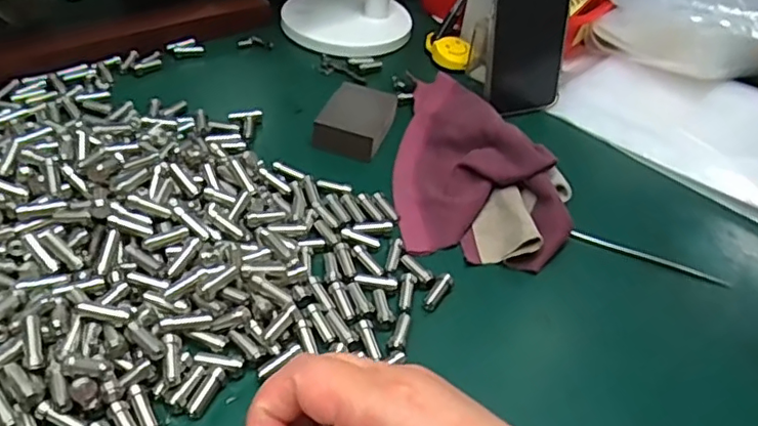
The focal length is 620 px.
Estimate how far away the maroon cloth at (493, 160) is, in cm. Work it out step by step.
Endpoints: (476, 93), (476, 265)
Actual size ≈ 13.5 cm
Size in pixels = 265 - 93 = 172 px
Distance from the camera = focal length × actual size / size in pixels = 620 × 13.5 / 172 = 48.7 cm
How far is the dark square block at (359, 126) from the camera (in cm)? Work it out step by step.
Endpoints: (320, 111), (389, 131)
Actual size ≈ 6.0 cm
Size in pixels = √((389 - 320)² + (131 - 111)²) = 72 px
Distance from the camera = focal length × actual size / size in pixels = 620 × 6.0 / 72 = 51.7 cm
